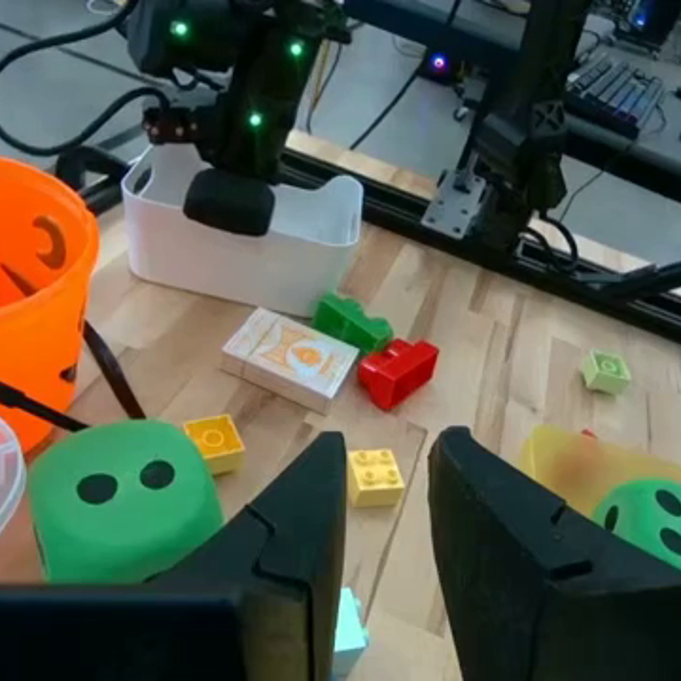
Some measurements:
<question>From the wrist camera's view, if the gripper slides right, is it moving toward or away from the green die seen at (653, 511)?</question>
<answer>toward</answer>
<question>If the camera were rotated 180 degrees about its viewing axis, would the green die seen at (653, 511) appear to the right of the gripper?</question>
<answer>no</answer>
